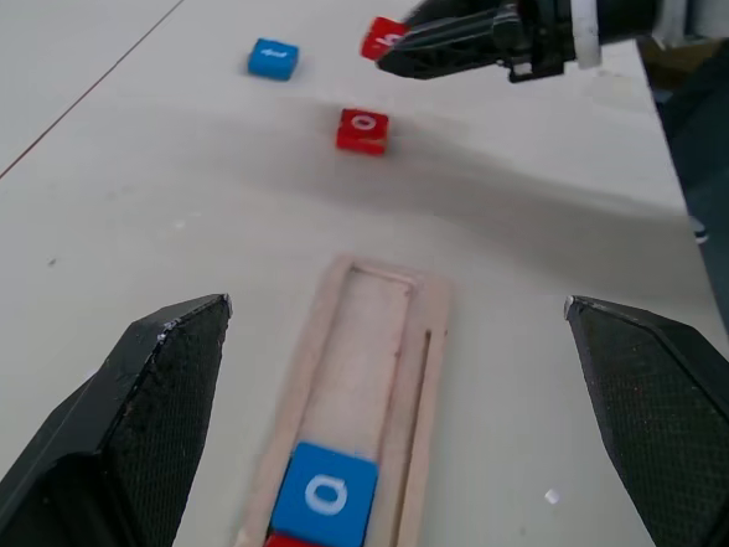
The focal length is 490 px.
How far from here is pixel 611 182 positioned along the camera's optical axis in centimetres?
31.5

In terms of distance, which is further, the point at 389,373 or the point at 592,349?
the point at 389,373

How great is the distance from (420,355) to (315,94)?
20.5 centimetres

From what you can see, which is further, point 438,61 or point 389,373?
point 438,61

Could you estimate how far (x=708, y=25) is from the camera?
0.221 meters

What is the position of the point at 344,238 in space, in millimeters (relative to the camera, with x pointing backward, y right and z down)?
(-254, -11, -18)

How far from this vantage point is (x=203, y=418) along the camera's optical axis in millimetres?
86

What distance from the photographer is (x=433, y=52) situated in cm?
25.5

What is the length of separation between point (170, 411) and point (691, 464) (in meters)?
0.074

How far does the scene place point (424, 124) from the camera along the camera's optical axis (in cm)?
32.3

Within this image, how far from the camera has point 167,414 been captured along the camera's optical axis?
0.071 m

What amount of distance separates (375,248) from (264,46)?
18.3 cm

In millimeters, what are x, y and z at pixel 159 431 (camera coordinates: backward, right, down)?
(-69, -29, 23)

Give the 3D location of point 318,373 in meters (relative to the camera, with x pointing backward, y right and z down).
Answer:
(-0.203, -0.019, 0.042)

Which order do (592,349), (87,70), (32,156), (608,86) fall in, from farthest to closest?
1. (608,86)
2. (87,70)
3. (32,156)
4. (592,349)

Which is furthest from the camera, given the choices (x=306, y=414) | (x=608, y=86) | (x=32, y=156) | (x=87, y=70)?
(x=608, y=86)

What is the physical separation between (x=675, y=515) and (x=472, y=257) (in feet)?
0.628

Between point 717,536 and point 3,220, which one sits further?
point 3,220

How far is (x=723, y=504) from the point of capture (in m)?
0.061

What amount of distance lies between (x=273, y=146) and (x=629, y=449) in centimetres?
25.6

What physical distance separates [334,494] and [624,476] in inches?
4.30

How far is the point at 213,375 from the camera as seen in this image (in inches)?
3.66

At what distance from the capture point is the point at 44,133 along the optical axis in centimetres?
27.1
